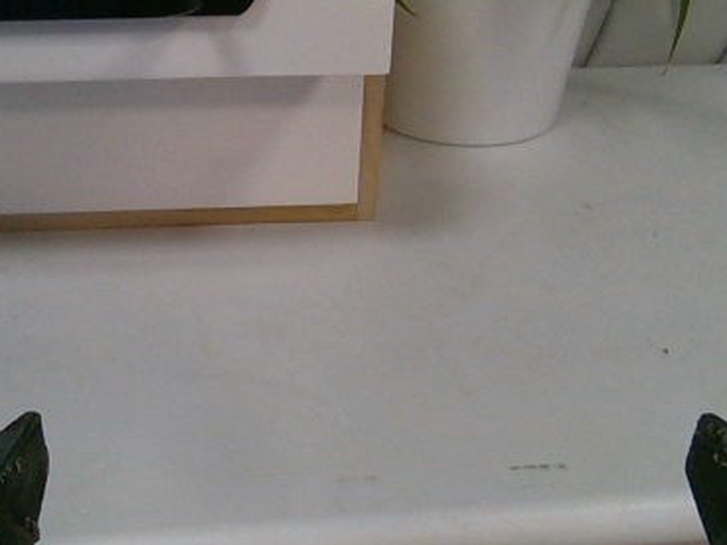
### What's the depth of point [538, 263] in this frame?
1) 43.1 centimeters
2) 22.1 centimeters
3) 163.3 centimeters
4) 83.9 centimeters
1

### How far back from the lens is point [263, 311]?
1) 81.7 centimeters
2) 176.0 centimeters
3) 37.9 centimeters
3

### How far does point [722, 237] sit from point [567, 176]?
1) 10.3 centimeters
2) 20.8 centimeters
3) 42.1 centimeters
1

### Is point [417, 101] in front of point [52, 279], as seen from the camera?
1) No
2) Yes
1

